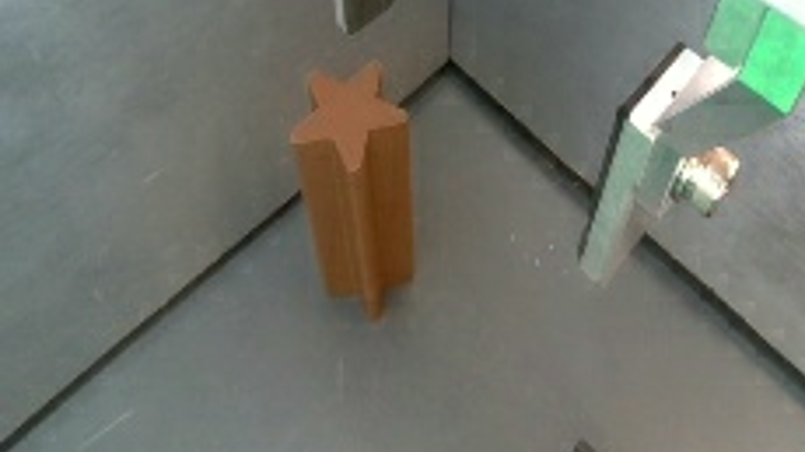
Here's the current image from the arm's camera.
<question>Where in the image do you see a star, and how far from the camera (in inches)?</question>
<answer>(358,194), 9.8in</answer>
